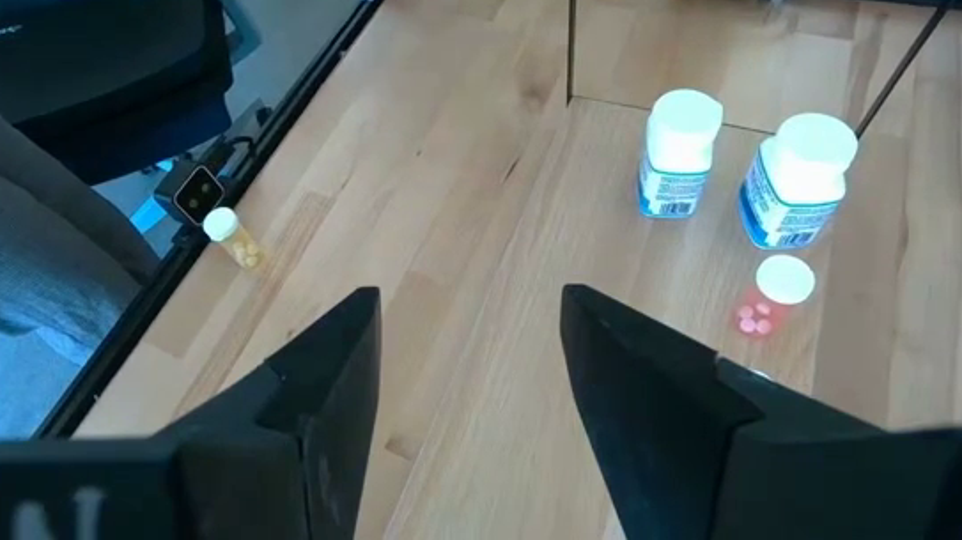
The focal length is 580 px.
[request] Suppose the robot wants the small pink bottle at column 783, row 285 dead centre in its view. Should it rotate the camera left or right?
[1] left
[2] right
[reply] 2
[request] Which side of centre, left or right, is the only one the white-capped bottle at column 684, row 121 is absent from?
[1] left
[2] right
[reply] 1
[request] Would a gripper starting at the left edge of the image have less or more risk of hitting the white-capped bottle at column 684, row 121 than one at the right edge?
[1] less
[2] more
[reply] 1
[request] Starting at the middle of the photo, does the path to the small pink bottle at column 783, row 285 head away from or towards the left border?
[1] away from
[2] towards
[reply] 1
